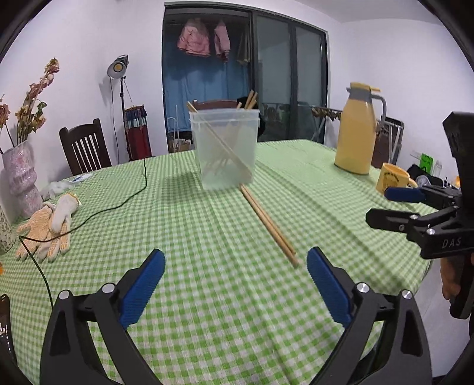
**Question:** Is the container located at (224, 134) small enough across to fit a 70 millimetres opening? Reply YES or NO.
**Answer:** NO.

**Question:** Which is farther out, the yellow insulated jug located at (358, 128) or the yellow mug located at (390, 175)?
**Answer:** The yellow insulated jug is the farther one.

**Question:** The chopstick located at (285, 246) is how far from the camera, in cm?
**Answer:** Somewhere near 25.2 centimetres.

